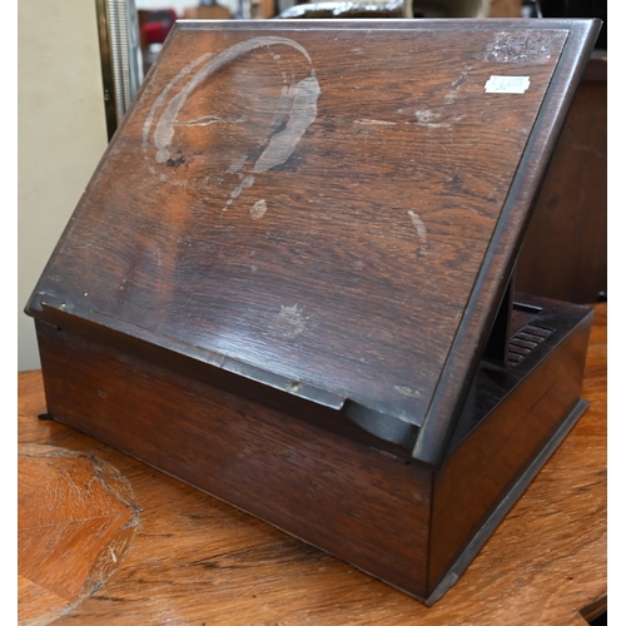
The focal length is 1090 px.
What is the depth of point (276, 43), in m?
0.894
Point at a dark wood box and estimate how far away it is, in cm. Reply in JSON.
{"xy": [327, 281], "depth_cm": 77.3}
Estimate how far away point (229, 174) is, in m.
0.864
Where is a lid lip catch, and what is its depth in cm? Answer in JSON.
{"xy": [187, 349], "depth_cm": 79.8}
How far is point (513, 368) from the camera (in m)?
0.824
